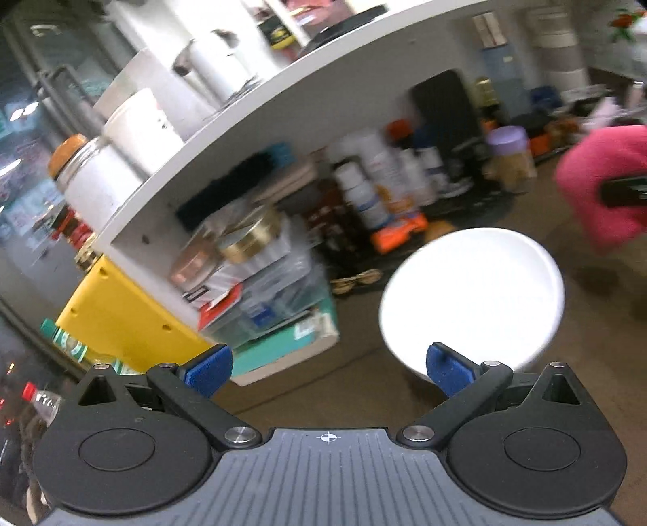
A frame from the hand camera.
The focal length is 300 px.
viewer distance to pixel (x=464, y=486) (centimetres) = 4
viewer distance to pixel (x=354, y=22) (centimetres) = 19
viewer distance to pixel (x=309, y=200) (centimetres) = 38
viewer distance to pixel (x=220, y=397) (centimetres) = 36
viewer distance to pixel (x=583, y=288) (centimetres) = 19
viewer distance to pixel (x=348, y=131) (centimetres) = 39
